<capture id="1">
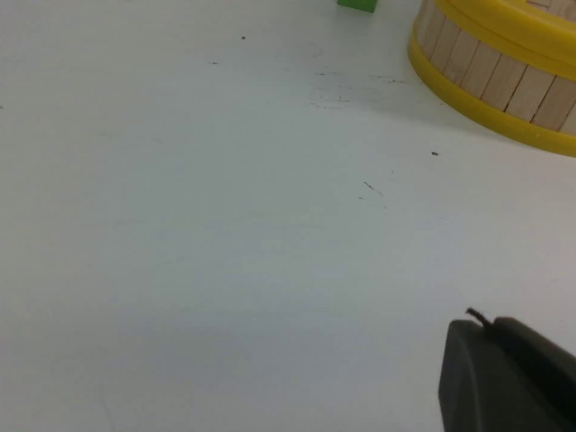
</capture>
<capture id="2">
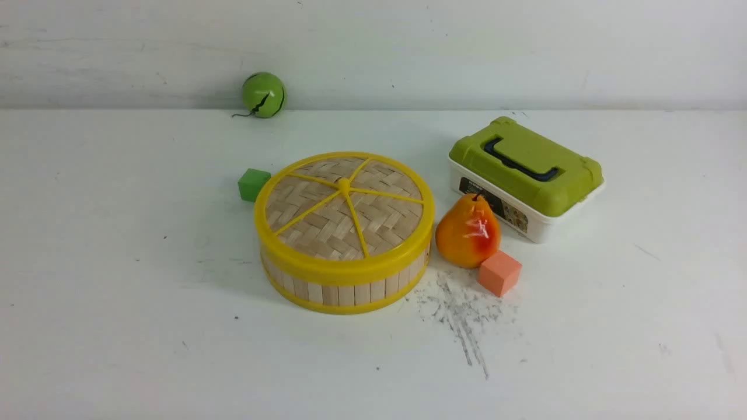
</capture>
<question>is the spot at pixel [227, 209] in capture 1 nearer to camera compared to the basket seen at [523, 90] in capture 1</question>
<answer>yes</answer>
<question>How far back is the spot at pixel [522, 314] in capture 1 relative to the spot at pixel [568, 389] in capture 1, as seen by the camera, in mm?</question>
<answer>177 mm</answer>
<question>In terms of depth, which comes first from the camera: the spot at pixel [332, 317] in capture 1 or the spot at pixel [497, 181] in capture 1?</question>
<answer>the spot at pixel [332, 317] in capture 1</answer>
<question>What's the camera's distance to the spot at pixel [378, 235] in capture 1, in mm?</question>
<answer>291 mm</answer>
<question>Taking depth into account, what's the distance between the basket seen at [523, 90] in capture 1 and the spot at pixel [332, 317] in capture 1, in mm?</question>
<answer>218 mm</answer>
